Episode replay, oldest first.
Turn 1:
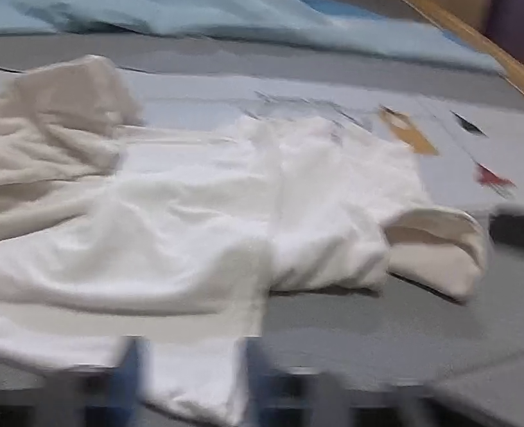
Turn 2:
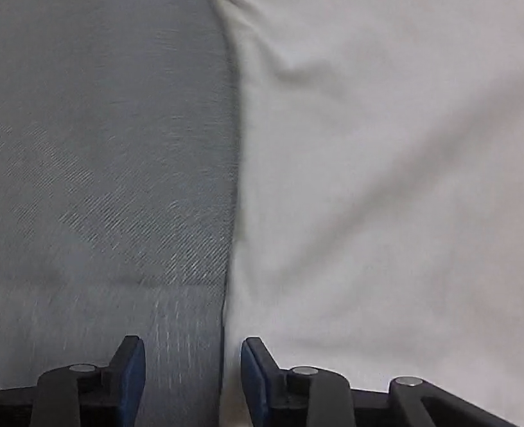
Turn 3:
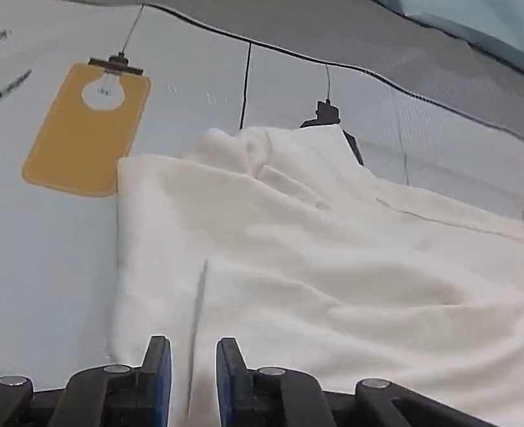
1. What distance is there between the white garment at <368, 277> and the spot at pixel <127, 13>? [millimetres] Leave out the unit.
265
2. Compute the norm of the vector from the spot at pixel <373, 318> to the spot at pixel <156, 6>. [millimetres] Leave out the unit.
290
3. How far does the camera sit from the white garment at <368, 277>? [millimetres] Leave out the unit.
275
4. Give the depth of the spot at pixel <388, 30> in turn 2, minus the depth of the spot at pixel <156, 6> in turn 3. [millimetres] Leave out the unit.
-172
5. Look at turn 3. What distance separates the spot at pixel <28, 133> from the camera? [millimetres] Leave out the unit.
255
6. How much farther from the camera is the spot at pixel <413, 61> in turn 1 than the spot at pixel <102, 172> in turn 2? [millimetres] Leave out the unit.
793
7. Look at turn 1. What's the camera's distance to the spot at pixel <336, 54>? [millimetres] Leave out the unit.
852
